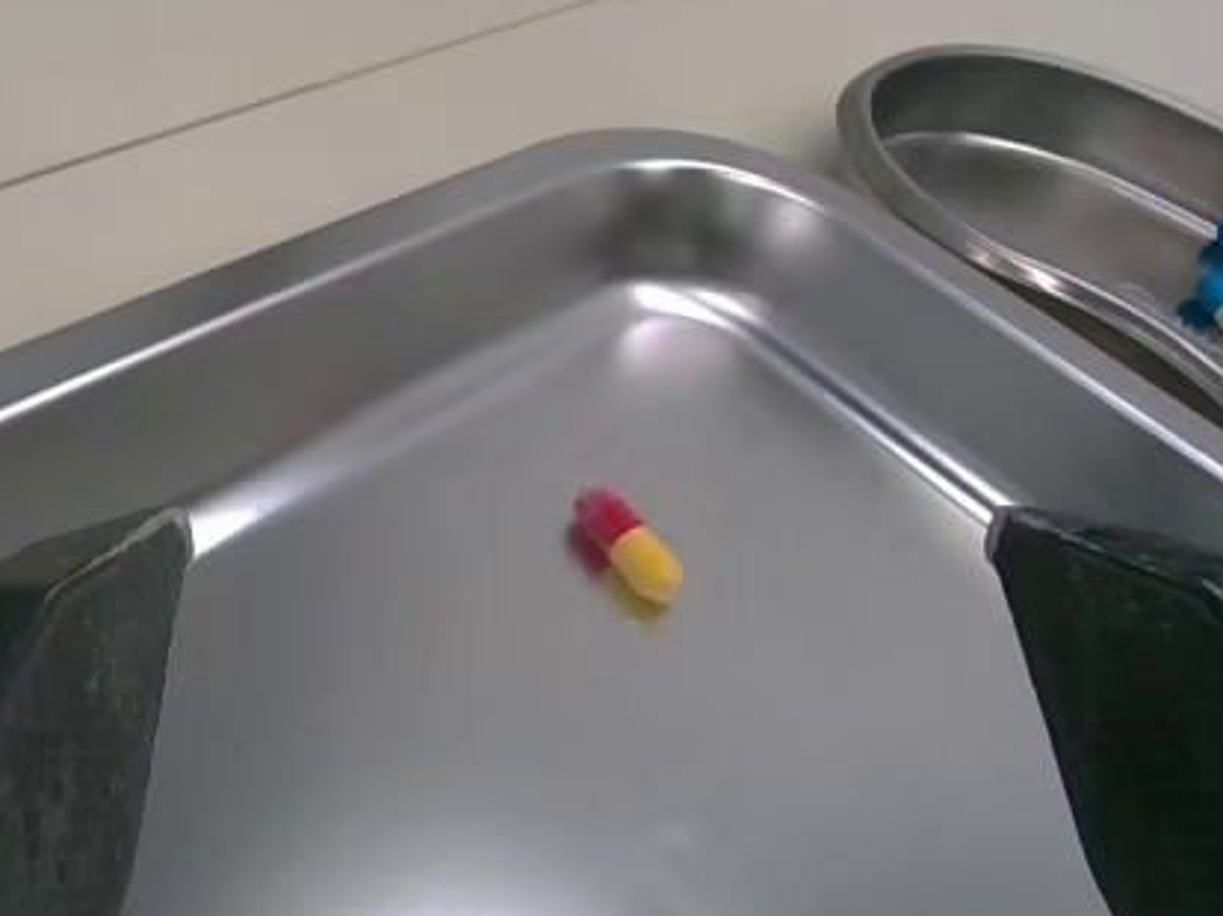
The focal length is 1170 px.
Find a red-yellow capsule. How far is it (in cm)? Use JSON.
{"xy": [607, 521], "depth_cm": 17.7}
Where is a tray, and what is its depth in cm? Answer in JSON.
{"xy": [740, 846], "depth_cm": 14.9}
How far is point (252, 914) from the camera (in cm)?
13.2
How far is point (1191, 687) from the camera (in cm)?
7.3
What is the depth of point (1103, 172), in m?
0.285
